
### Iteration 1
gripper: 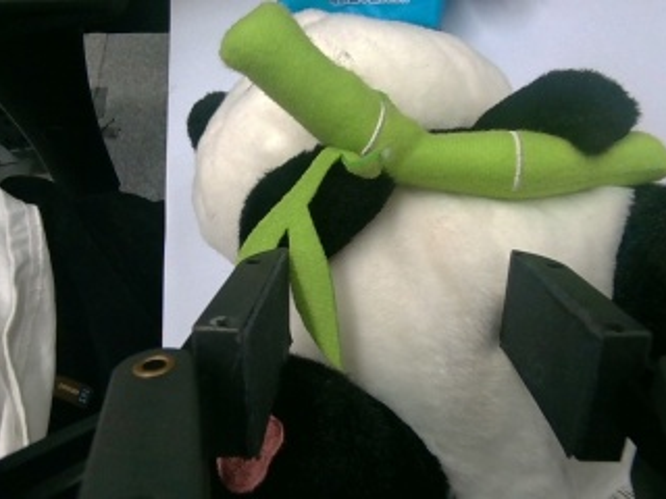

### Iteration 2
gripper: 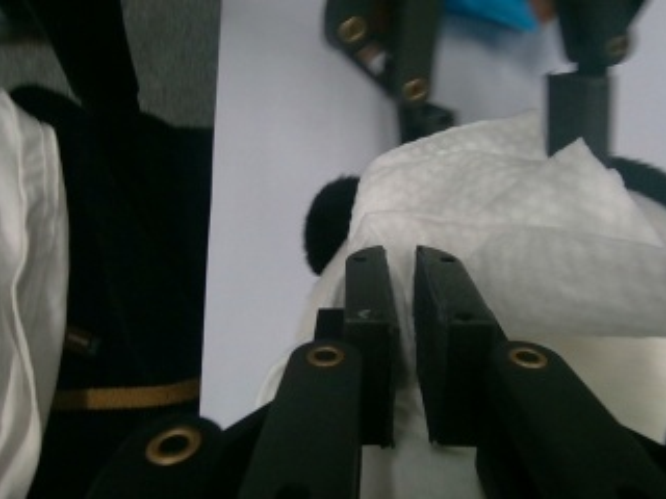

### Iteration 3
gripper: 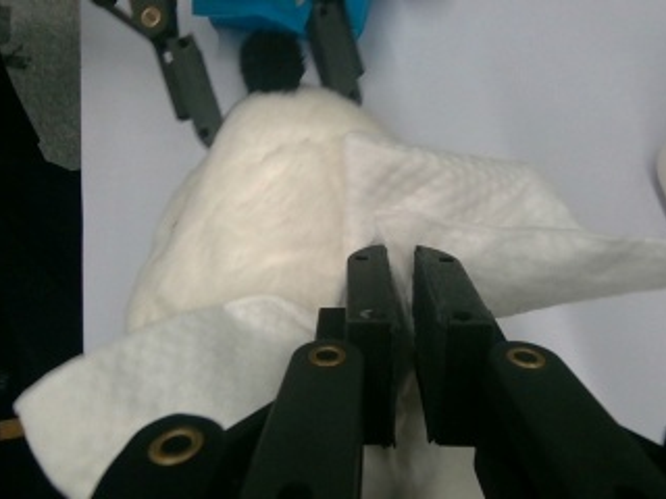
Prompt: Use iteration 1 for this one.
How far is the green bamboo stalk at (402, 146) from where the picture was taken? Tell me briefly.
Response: Roughly 12.9 centimetres.

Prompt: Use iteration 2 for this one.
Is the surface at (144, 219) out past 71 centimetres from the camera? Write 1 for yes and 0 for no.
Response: 0

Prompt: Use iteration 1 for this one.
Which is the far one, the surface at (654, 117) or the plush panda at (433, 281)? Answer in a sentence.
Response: The surface at (654, 117) is further away.

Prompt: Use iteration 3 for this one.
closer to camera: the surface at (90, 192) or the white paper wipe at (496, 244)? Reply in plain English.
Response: The white paper wipe at (496, 244), by the look of it.

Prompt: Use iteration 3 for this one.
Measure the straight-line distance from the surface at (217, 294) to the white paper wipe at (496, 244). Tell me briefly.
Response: 8.1 centimetres or so.

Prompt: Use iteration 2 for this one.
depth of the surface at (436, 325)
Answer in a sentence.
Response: Its depth is about 7.7 centimetres.

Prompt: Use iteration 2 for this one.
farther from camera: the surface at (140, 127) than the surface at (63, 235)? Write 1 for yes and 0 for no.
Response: 1

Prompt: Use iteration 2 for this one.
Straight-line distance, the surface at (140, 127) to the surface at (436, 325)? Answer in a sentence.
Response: It comes to 33.1 centimetres.

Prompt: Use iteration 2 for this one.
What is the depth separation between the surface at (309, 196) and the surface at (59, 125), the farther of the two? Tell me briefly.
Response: 5.7 centimetres behind.

